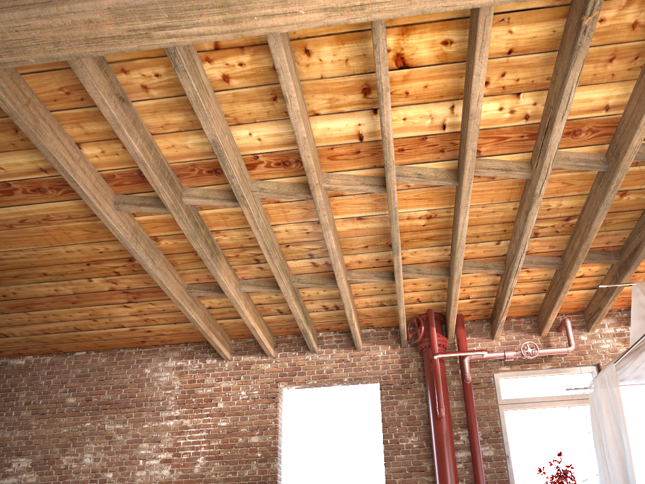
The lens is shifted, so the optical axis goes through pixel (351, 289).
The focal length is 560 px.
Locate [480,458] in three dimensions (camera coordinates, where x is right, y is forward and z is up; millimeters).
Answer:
(1487, 6286, -1904)

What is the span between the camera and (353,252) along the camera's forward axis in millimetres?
5624

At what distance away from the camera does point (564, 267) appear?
19.0ft

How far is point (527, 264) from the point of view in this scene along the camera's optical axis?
576 centimetres

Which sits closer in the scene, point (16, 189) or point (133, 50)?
point (133, 50)

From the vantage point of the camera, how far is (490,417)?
6685 millimetres

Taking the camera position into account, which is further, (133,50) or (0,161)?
(0,161)

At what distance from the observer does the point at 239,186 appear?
4223 millimetres

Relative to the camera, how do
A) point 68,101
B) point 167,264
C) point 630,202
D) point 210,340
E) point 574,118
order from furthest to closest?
point 210,340 → point 167,264 → point 630,202 → point 574,118 → point 68,101

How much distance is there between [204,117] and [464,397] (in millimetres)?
4487

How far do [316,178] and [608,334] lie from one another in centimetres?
466

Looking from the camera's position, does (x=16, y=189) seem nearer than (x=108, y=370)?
Yes

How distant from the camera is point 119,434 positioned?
23.4 ft

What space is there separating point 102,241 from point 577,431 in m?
5.65

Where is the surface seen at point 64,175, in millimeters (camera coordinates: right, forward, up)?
(-2085, 4048, 834)

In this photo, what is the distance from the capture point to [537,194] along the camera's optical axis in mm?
4436

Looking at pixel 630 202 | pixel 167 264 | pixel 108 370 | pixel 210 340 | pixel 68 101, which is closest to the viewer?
pixel 68 101

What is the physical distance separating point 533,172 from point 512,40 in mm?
1220

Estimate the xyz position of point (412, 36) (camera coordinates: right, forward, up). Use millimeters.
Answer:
(375, 3415, 1560)

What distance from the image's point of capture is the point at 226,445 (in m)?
6.92

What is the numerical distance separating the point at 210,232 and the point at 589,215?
3439mm

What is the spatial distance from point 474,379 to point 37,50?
18.5 ft

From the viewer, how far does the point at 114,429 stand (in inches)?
282
